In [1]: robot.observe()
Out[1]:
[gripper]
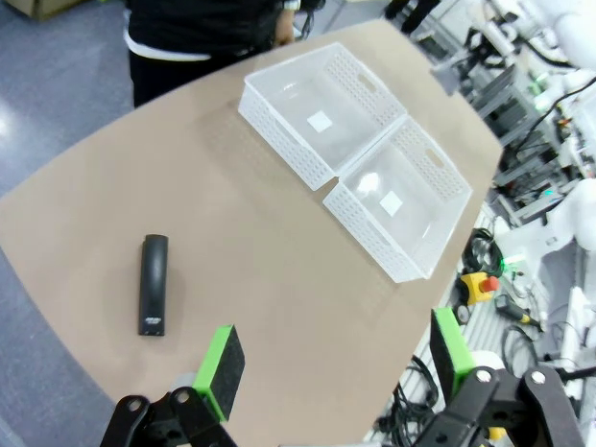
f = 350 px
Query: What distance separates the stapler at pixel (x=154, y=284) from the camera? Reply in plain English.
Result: The stapler at pixel (x=154, y=284) sits about 36 cm away.
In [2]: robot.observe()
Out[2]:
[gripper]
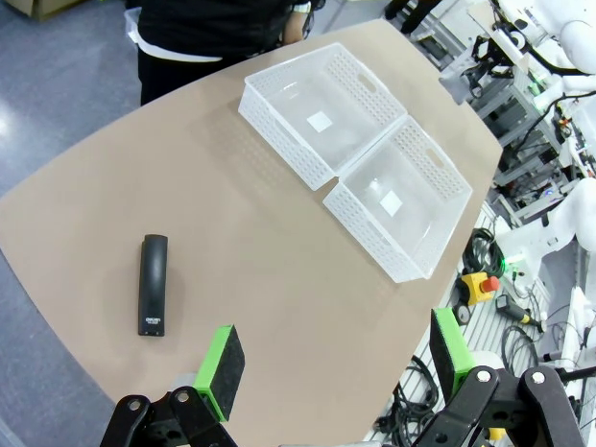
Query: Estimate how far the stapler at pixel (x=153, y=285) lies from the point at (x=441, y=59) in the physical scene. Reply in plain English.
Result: About 317 cm.
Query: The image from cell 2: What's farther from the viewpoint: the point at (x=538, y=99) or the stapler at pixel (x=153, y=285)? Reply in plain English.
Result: The point at (x=538, y=99) is the farther one.
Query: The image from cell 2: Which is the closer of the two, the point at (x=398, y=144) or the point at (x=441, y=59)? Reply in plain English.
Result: It's the point at (x=398, y=144).
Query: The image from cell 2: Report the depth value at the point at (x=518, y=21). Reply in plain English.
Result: Roughly 52 cm.
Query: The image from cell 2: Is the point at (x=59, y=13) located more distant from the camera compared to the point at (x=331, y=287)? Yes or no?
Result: Yes
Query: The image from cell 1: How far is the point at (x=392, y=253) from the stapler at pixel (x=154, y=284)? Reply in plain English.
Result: Close to 35 cm.
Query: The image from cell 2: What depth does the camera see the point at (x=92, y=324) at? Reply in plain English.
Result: 35 cm, roughly.
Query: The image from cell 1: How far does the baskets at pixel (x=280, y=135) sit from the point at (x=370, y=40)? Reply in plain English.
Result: About 58 cm, straight-line.
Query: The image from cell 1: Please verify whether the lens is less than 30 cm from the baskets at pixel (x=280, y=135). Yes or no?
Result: No
